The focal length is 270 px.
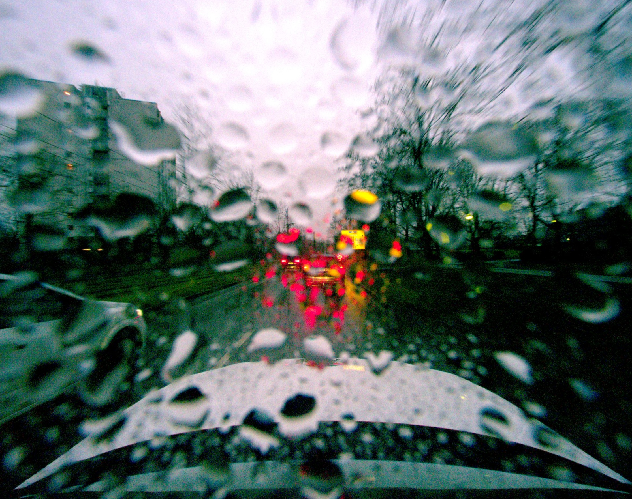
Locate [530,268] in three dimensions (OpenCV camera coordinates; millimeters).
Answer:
(14223, 1242, 18334)

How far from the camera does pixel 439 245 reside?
41175 mm

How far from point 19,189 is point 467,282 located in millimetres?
40169

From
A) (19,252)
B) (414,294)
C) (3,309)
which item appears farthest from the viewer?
(19,252)

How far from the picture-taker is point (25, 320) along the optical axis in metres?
2.30

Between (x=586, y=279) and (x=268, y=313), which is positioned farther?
(x=586, y=279)

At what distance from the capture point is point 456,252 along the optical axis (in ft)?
140

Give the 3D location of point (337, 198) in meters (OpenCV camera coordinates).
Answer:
(3.25, -7.61, 41.89)

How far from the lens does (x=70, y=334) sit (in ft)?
8.90

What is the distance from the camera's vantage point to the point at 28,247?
24.3 metres

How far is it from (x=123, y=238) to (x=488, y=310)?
157 ft

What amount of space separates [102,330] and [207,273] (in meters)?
22.0

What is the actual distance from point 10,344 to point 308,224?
40.5 meters

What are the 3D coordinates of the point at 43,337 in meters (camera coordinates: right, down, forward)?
(-2.51, 0.80, 2.49)

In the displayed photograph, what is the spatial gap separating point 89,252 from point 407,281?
39.1m

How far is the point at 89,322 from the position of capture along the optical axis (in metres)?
2.94

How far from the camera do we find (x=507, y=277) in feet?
41.9

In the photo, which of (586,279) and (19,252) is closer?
(586,279)

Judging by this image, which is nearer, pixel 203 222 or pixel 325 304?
pixel 325 304

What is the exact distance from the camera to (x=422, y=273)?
17596 mm

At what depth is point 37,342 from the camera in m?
2.43

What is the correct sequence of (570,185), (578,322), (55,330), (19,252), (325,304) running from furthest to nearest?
(19,252) → (570,185) → (325,304) → (578,322) → (55,330)

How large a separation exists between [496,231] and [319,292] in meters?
49.3
